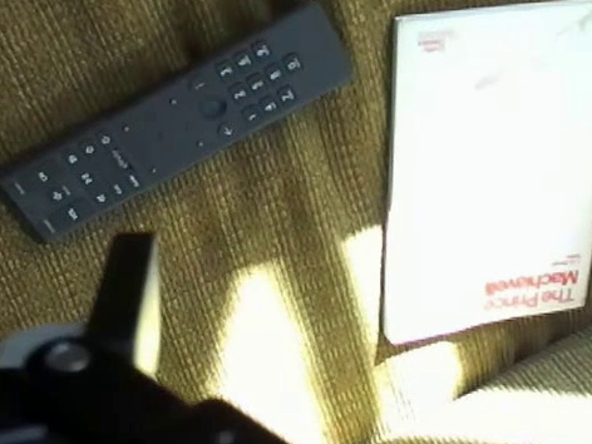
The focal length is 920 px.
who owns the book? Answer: Can't tell who owns it from the photo.
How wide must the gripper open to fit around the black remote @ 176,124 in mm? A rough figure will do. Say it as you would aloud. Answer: forty-two millimetres
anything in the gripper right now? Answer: nothing that I can see
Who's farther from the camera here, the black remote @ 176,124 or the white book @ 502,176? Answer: the white book
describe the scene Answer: A dark remote and a white book with red text lie on a brown, ribbed fabric surface. Bright patches of light fall across the fabric and the book. Dark gripper parts show at the lower left, and a lighter fabric surface is in the lower right corner.
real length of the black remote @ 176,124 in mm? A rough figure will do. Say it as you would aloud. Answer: one hundred seventy-three millimetres
